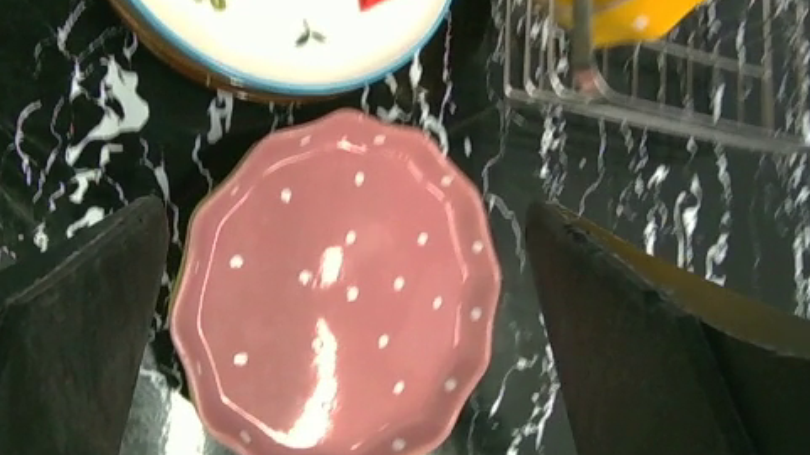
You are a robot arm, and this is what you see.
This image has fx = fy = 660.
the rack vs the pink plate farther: The rack
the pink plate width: 19.2 centimetres
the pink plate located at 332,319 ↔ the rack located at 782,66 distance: 50.9 centimetres
